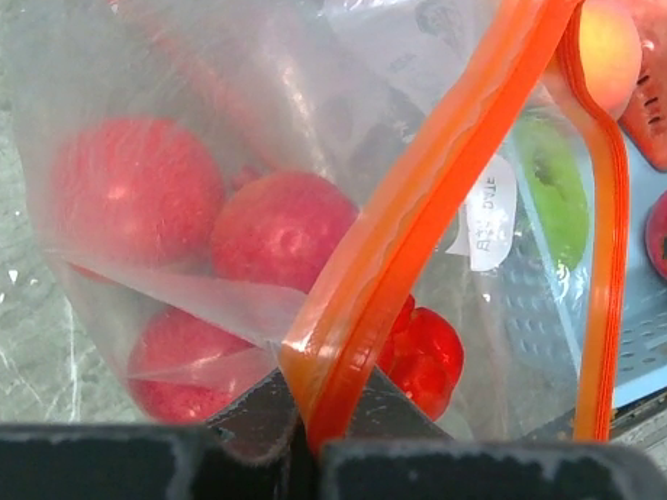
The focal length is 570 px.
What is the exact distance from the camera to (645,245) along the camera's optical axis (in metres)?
0.379

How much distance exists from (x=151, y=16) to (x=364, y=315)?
292 mm

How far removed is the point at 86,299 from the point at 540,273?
0.790 ft

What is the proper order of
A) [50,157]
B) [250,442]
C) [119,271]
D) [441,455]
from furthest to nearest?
[50,157] > [119,271] > [250,442] > [441,455]

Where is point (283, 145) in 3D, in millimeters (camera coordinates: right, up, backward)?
(-27, 58, -317)

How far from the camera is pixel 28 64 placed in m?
0.311

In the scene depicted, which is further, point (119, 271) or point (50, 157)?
point (50, 157)

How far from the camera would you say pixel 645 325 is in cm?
34.8

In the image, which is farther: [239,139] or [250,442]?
[239,139]

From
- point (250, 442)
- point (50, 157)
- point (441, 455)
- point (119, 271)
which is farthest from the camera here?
point (50, 157)

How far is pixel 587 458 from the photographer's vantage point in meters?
0.034

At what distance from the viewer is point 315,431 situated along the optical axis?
0.079 m

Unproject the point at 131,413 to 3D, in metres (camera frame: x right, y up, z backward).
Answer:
(-0.111, -0.090, -0.314)

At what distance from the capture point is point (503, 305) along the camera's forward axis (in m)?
0.361

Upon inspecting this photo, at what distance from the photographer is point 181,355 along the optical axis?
258 mm

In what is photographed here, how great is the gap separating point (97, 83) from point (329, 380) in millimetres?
282

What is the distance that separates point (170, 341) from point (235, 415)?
0.192 meters

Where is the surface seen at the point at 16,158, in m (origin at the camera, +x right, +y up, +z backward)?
(-0.169, 0.049, -0.310)

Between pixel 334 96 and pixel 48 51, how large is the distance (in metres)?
0.155

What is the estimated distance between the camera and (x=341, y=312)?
87 mm

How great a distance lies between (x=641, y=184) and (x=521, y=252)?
0.140 metres

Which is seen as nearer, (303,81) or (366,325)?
(366,325)

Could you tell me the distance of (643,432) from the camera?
1.244 feet
